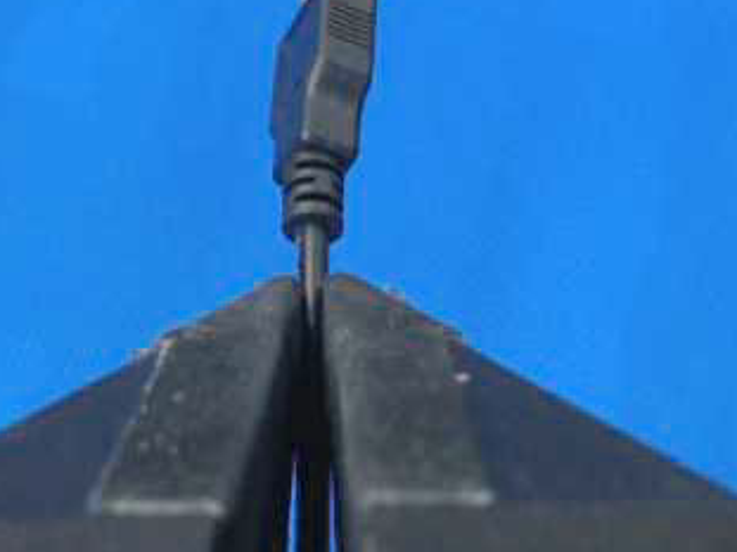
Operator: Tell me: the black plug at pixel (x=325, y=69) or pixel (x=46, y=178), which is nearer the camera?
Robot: black plug at pixel (x=325, y=69)
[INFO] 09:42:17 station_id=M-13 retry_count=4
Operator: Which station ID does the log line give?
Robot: M-13
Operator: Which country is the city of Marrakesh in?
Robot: Morocco
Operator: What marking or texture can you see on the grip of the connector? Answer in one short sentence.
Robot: It has a patch of fine parallel ridges.
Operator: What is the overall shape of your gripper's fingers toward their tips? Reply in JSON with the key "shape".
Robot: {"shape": "tapered"}
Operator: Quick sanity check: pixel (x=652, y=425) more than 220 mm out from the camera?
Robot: Yep
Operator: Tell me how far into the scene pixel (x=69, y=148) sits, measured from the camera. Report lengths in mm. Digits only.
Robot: 299
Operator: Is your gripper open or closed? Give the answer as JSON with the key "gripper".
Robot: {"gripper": "closed"}
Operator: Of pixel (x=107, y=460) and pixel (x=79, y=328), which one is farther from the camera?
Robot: pixel (x=79, y=328)
